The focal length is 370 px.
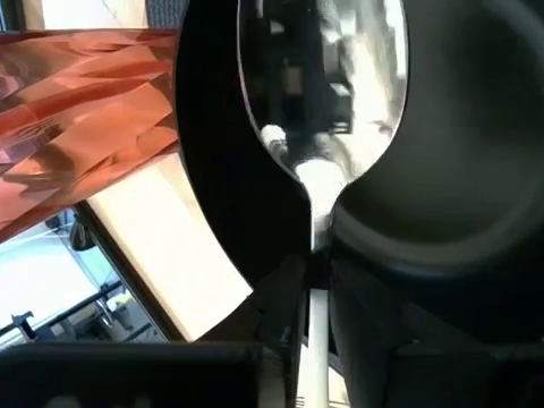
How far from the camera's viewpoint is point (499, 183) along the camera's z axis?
139 mm

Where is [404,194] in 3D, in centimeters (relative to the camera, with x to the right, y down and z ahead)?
(6.3, -0.5, 17.2)

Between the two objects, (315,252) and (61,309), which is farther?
(61,309)

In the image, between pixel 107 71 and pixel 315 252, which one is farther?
pixel 107 71

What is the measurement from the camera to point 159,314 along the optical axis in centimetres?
52.0

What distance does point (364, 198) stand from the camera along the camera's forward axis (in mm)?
190

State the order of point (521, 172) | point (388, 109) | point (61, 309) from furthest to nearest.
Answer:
point (61, 309) → point (521, 172) → point (388, 109)

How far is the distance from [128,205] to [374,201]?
343 millimetres

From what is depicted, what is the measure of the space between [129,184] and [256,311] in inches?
14.91

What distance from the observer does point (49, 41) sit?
0.514ft

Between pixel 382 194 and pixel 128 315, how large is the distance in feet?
14.260

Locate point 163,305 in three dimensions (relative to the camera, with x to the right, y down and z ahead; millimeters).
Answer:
(-151, 142, 516)

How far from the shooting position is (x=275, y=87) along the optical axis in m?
0.097

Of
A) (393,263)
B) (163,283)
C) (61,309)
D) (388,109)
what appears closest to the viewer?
(388,109)

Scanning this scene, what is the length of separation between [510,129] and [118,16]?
28.7 centimetres

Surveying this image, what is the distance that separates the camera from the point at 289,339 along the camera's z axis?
63 mm

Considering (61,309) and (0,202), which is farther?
(61,309)

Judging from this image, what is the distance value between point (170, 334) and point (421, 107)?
473 mm

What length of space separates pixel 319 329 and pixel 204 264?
0.280 m

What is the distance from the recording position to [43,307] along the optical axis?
3.864 metres

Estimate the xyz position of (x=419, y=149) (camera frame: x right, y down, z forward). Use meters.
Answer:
(0.064, -0.024, 0.156)

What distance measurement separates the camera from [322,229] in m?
0.099

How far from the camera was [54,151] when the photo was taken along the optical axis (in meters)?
0.157
